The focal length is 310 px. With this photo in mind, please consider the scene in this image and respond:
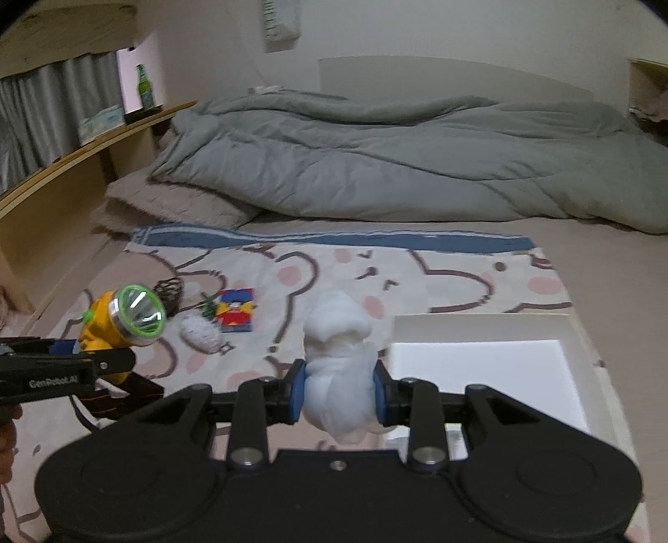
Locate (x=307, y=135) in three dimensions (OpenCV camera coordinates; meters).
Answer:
(-0.094, -0.431, 0.791)

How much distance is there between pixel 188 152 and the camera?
2.118ft

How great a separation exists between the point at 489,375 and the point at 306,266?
0.360 metres

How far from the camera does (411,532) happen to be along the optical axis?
0.121 feet

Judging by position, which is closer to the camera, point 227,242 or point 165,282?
point 165,282

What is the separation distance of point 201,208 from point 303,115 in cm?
44.5

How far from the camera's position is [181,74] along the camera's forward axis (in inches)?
39.13

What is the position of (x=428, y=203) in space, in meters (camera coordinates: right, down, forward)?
(0.205, -0.200, 0.686)

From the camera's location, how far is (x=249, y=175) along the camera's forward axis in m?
0.695

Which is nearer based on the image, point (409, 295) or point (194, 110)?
point (409, 295)

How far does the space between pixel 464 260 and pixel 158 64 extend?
1483 mm

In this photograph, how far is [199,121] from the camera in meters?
0.686

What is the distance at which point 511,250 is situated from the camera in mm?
571

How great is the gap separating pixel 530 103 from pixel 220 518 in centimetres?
120.3

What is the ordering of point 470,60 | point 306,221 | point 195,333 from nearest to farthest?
point 195,333 < point 306,221 < point 470,60

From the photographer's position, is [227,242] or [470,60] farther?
[470,60]

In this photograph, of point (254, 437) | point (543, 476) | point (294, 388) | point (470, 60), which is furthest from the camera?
point (470, 60)

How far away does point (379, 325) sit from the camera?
46.1cm

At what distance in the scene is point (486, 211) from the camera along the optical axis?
26.66 inches

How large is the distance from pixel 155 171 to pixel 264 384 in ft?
2.512

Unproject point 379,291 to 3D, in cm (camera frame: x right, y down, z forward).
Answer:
(6.4, 0.4, 51.2)

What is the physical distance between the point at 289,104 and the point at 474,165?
584 mm

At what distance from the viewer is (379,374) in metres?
0.117
